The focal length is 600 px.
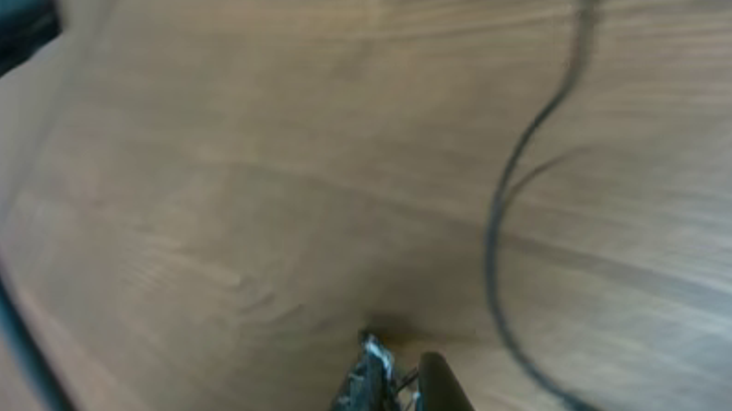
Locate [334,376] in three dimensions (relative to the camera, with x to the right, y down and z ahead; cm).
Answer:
(-1.9, 10.9, 39.3)

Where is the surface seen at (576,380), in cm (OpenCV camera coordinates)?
(10.6, 8.8, 29.8)

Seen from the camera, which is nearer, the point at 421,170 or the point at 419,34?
the point at 421,170

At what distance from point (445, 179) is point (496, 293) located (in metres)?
0.085

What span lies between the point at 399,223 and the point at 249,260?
0.464 feet

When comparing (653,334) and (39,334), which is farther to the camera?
(39,334)

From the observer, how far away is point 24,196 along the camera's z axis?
2.568ft

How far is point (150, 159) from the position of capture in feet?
2.050

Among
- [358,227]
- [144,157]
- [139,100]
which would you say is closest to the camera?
[358,227]

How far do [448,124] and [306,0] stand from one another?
0.230 metres

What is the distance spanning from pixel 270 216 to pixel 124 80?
35.8 centimetres

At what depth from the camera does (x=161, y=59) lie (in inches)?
27.03

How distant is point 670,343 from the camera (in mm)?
276

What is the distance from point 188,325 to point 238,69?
0.796 ft

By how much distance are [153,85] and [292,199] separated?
29.8 cm

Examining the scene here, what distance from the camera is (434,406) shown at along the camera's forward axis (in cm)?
7.4

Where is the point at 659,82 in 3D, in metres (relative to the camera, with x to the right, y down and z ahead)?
(0.164, -0.069, 0.317)

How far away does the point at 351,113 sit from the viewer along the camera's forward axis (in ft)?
1.522

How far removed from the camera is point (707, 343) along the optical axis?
10.51 inches

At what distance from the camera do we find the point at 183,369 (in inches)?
19.16

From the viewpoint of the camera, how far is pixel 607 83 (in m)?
0.337

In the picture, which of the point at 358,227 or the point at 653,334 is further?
the point at 358,227

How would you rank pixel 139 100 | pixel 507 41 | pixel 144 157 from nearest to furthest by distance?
1. pixel 507 41
2. pixel 144 157
3. pixel 139 100
